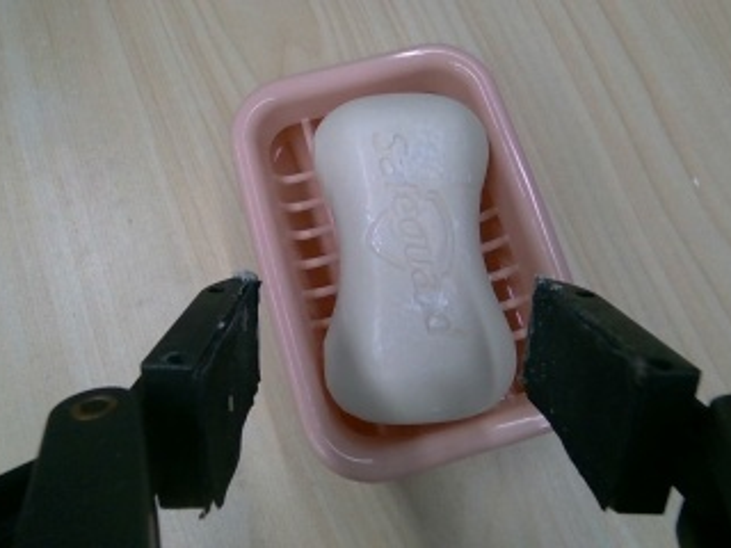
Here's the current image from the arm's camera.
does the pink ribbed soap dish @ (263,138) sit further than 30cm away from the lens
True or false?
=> False
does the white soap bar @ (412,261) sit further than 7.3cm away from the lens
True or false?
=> True
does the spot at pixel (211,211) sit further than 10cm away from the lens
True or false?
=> True
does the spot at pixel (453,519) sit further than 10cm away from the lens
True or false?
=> True
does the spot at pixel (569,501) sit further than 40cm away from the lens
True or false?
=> False
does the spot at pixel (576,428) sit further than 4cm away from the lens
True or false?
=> True
